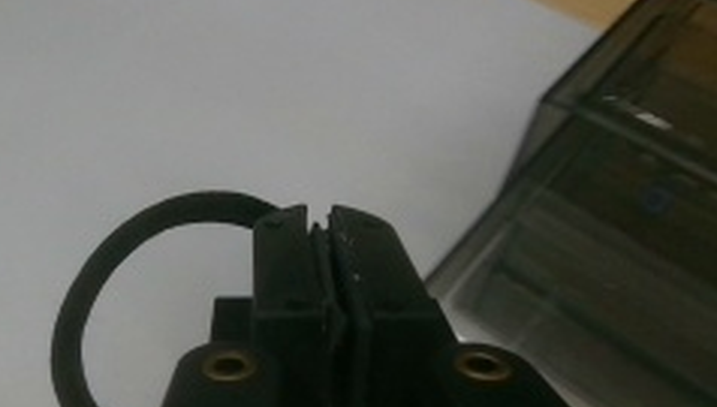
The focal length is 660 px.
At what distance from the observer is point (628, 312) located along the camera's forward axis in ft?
0.64

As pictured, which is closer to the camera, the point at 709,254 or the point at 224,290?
the point at 709,254

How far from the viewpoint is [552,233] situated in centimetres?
19.4

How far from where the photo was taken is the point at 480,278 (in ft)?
0.75

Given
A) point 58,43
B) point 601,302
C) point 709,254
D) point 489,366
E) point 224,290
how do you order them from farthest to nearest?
point 58,43, point 224,290, point 601,302, point 709,254, point 489,366

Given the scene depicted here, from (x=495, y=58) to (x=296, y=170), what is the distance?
0.409 feet

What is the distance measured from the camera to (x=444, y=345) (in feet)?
0.26

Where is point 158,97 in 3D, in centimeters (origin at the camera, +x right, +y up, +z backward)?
(-9.6, 5.1, -30.5)

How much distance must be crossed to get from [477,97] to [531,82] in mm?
30

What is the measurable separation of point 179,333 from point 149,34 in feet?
0.58

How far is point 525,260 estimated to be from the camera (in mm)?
210

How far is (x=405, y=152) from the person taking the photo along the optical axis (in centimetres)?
29.8

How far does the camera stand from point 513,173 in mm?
190

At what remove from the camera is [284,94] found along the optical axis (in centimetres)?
31.4

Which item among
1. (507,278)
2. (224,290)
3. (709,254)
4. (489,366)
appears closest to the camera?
(489,366)

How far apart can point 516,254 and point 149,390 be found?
12.9 centimetres

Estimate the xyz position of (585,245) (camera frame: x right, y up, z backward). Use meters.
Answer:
(0.060, -0.012, -0.189)

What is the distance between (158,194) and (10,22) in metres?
0.15

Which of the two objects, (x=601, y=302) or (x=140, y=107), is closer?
(x=601, y=302)

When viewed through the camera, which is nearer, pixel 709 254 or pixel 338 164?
pixel 709 254

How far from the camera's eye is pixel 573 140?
17.2 centimetres

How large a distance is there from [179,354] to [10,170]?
120 mm

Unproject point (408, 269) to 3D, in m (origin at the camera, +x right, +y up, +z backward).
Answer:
(0.006, -0.009, -0.089)
